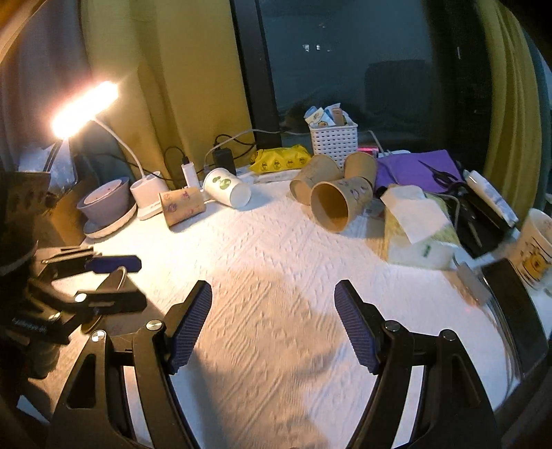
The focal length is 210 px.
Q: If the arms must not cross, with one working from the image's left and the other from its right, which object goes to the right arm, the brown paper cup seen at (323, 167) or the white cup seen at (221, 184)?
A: The brown paper cup.
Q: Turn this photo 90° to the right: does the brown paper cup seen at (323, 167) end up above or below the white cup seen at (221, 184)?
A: Below.
